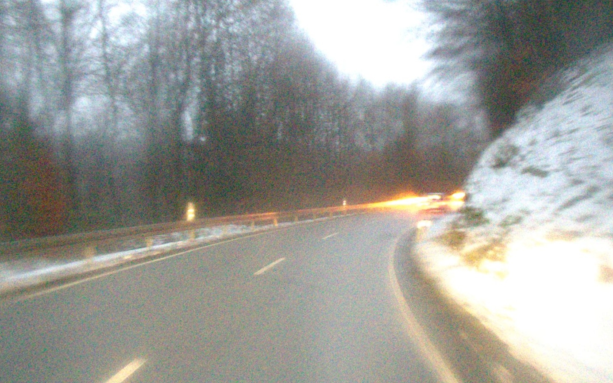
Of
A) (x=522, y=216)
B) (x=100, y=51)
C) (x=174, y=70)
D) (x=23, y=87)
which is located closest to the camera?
(x=522, y=216)

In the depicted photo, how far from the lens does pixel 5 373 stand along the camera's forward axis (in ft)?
20.5

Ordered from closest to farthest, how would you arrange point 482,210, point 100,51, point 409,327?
point 409,327 → point 482,210 → point 100,51

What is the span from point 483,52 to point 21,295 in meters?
19.9

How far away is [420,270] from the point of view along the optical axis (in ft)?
51.4

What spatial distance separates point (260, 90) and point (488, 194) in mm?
24458

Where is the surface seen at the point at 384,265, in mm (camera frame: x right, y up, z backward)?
(1824, -1632, -16571)

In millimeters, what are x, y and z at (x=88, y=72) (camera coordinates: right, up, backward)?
(-9174, 4767, -30297)

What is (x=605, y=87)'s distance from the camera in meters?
13.5

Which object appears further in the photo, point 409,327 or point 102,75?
point 102,75

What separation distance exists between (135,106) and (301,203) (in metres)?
33.1

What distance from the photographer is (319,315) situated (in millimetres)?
9572

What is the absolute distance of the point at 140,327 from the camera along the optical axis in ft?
27.8

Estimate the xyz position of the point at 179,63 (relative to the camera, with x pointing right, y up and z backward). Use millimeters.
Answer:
(-6535, 6244, -36809)

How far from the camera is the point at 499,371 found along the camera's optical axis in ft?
21.9

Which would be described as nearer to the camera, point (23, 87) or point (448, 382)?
point (448, 382)

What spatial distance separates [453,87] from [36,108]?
1798cm

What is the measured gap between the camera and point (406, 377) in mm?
6389

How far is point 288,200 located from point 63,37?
23.2 m

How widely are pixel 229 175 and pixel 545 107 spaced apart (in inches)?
1326

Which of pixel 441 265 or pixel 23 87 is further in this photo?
pixel 23 87

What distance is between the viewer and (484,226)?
44.9 ft

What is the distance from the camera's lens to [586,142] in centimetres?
1198
